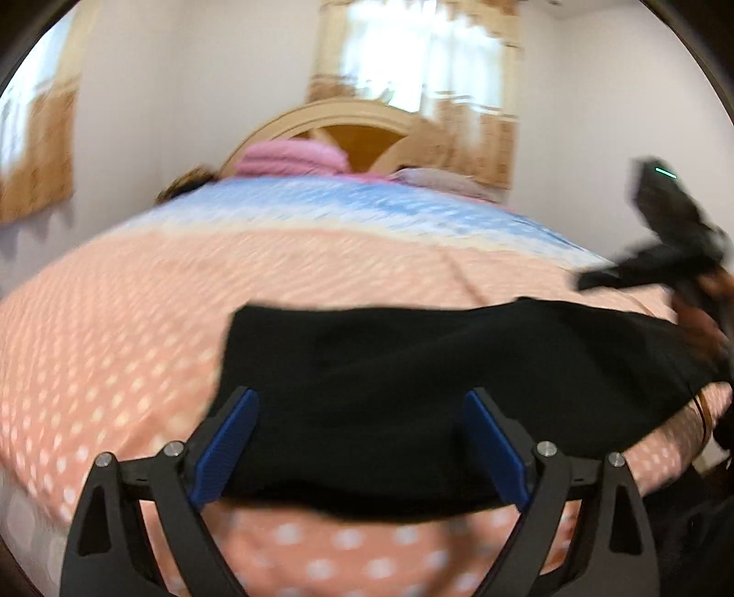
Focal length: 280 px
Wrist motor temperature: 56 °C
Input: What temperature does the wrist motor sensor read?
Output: 56 °C
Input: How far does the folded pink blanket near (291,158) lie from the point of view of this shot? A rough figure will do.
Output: 1.27 m
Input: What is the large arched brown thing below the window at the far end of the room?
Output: It is the headboard of a bed.
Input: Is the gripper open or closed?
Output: It is open.
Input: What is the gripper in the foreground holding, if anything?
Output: It doesn't appear to be holding anything between its jaws.
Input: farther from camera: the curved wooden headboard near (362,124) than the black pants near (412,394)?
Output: yes
